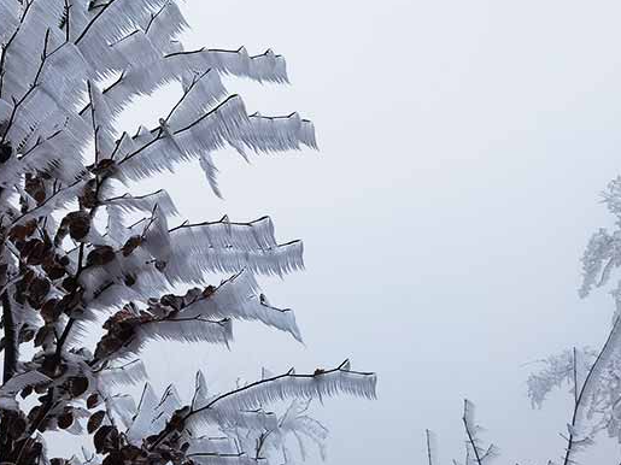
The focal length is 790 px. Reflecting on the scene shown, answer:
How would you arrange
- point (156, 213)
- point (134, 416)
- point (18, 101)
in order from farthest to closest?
point (134, 416) > point (156, 213) > point (18, 101)

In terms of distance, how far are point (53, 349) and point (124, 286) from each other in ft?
0.81

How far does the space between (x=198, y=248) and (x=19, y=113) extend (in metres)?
0.56

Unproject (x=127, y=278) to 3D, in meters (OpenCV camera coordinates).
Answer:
(-0.46, 0.12, 1.93)

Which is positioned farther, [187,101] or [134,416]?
[134,416]

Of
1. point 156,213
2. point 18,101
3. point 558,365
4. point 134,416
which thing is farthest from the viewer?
point 558,365

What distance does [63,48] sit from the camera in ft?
5.51

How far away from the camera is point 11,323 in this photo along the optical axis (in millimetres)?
1946

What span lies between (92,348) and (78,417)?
202 mm

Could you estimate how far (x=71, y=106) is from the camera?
5.87 ft

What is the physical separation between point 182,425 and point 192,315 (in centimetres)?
33

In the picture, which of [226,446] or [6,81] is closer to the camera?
[6,81]

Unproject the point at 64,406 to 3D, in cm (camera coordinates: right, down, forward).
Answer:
(-64, 45, 195)

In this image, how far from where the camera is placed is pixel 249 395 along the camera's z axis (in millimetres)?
2104

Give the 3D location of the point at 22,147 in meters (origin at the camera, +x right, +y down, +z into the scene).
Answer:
(-0.68, -0.21, 1.80)

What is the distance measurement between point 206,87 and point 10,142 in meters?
0.50

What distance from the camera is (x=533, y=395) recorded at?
10.7 meters

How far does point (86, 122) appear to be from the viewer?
6.08 ft

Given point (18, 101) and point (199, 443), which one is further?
point (199, 443)

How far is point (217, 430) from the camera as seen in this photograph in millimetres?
2217

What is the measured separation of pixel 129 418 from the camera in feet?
8.01

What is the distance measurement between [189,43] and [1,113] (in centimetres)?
65

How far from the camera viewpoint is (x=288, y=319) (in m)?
2.15
